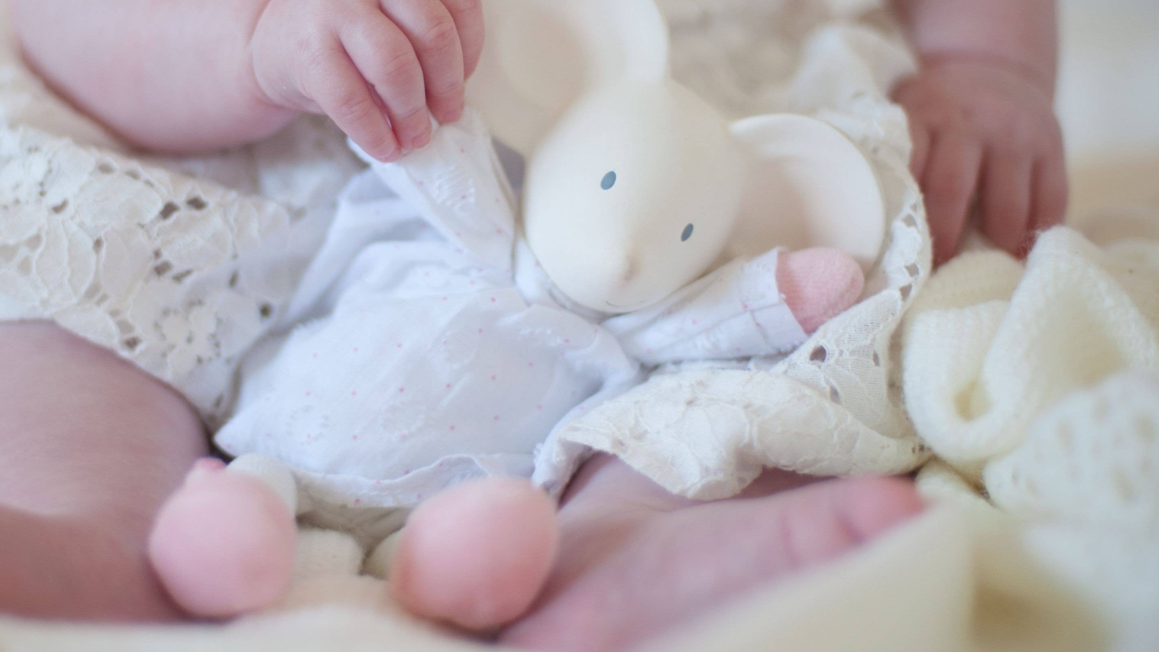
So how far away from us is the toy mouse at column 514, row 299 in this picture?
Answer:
Around 33.5 centimeters.
